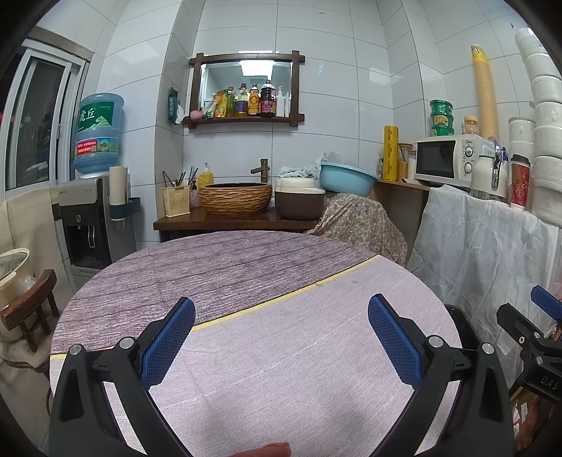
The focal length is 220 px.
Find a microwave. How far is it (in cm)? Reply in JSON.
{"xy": [449, 160], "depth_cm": 73.4}
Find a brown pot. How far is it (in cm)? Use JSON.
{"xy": [299, 203], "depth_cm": 92.3}
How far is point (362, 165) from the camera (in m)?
1.371
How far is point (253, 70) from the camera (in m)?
1.123
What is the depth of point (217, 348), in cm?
24.9
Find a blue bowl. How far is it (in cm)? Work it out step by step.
Position in the image: (346, 176)
Edge pixels: (345, 193), (350, 165)
Span in pixels = √((350 - 345)² + (193 - 165)²) = 28 px
Physical span ≈ 14.0 cm
Depth = focal length · physical span / span in pixels = 220 · 14.0 / 28 = 110.0 cm
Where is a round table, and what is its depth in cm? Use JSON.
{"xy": [224, 268], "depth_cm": 48.0}
